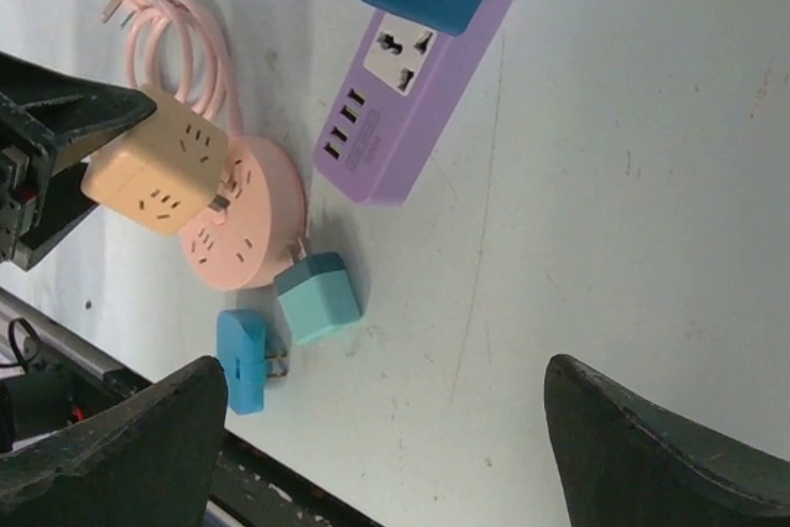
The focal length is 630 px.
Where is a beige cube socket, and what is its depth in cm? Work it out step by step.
Location: (154, 173)
Opposite edges: (126, 216), (196, 115)
Size in pixels = sqrt((196 - 126)^2 + (216 - 115)^2) = 123 px
Real size ≈ 7.0 cm
Depth = focal length * real size / size in pixels = 630 * 7.0 / 123 = 35.9 cm
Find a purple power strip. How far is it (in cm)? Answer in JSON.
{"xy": [386, 125], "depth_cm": 31.1}
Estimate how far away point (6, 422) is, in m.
0.563
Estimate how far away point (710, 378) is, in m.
0.258
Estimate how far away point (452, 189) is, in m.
0.327
